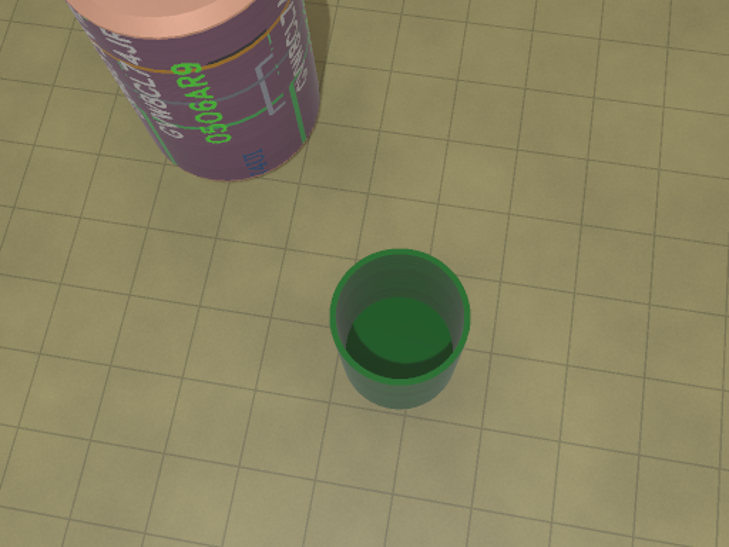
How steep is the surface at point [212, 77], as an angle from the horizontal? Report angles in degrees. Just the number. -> 90
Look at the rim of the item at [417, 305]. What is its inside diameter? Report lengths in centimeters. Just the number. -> 4.1
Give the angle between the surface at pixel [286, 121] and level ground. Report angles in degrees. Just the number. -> 90
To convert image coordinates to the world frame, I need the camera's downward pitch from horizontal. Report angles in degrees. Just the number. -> 73
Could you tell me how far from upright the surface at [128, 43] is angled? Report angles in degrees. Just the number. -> 0
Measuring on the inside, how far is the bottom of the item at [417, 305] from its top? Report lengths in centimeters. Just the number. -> 5.1
